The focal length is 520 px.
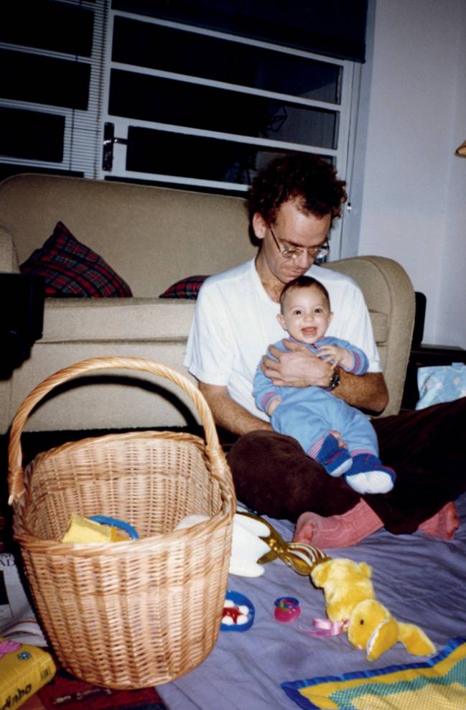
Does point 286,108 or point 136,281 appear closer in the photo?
point 136,281

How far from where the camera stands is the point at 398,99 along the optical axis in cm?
350

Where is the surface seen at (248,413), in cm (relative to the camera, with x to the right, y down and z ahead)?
(4, 16, 145)

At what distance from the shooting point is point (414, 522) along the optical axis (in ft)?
3.93

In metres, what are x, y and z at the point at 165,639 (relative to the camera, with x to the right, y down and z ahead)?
(-0.09, 0.38, 0.70)

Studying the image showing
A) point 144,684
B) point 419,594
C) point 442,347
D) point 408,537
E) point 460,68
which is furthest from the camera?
point 460,68

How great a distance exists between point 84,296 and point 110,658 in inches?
54.6

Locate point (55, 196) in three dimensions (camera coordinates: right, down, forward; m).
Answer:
(-0.75, -0.67, 2.21)

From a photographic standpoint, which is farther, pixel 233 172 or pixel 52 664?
pixel 233 172

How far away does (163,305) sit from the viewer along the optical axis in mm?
1765

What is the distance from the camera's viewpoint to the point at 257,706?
0.73 metres

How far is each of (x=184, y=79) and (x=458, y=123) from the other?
6.19ft

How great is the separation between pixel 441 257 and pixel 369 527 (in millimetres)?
2986

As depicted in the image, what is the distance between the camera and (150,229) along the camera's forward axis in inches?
93.1

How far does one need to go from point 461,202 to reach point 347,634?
3.36 meters

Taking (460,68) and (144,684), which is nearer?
(144,684)

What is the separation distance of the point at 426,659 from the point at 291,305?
87 centimetres

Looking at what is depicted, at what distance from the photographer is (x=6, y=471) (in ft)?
4.97

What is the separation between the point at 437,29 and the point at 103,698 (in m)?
4.14

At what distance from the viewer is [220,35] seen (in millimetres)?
3266

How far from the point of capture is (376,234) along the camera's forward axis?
3.55 metres

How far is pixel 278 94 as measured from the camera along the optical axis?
3.57 meters

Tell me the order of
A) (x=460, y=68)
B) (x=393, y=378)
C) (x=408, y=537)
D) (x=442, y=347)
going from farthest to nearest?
(x=460, y=68) > (x=442, y=347) > (x=393, y=378) > (x=408, y=537)
